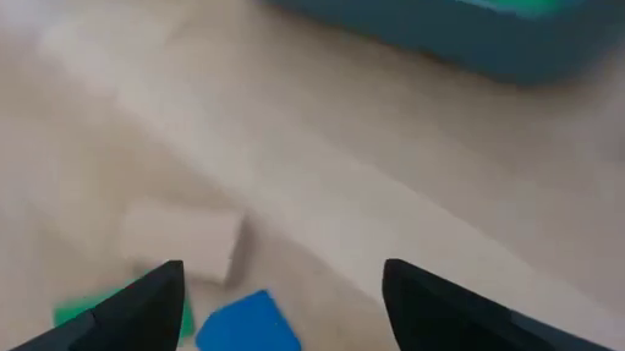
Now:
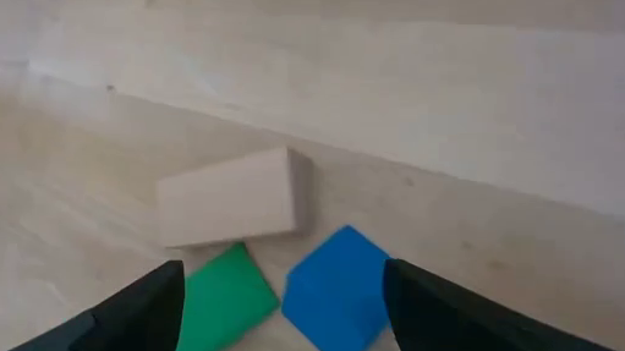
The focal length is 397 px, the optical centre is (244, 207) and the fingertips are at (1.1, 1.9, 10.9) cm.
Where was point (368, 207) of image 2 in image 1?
[285, 281]
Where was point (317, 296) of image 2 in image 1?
[225, 339]
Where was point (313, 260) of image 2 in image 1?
[231, 308]
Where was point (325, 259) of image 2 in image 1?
[240, 312]
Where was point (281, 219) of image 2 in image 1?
[218, 271]
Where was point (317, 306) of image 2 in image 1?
[223, 346]
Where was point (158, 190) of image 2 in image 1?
[128, 210]
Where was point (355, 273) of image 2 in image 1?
[258, 328]
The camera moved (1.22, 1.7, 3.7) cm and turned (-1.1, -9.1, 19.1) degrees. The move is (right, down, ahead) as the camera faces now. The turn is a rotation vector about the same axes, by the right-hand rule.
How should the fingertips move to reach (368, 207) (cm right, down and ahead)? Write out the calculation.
Same point in image 1: (285, 281)
Lens distortion: small
Without the rotation = (285, 281) rotated by (1.1, 9.1, -19.1) degrees = (371, 247)
Parallax in y = 247 − 207 = 40 px
Pixels from centre = 247 − 207 = 40 px
Depth = (focal length × move down − pixels from centre × move ahead) / parallax = (397 × 1.7 − 40 × 3.7) / 40 = (674.9 − 148) / 40 = 526.9 / 40 = 13.2 cm
Right of the camera = (x − centre x) × depth / focal length = (368 − 244) × 13.2 / 397 = 4.1 cm
Down from the camera = (y − centre y) × depth / focal length = (207 − 207) × 13.2 / 397 = 0.0 cm
Offset = (right, down, depth) − fingertips = (4.1, 0.0, 13.2) − (1.1, 1.9, 10.9) = (3.0, -1.9, 2.3) cm
Would the fingertips close on that exact spot? no
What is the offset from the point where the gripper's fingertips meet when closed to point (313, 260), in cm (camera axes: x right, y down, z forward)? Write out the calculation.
Same point in image 1: (231, 308)
Lens distortion: small
Without the rotation = (231, 308) rotated by (1.1, 9.1, -19.1) degrees = (326, 290)
Parallax in y = 290 − 260 = 30 px
Pixels from centre = 290 − 207 = 83 px
Depth = (focal length × move down − pixels from centre × move ahead) / parallax = (397 × 1.7 − 83 × 3.7) / 30 = (674.9 − 307.1) / 30 = 367.8 / 30 = 12.3 cm
Right of the camera = (x − centre x) × depth / focal length = (313 − 244) × 12.3 / 397 = 2.1 cm
Down from the camera = (y − centre y) × depth / focal length = (260 − 207) × 12.3 / 397 = 1.6 cm
Offset = (right, down, depth) − fingertips = (2.1, 1.6, 12.3) − (1.1, 1.9, 10.9) = (1.0, -0.3, 1.4) cm
Would the fingertips close on that exact spot? maybe
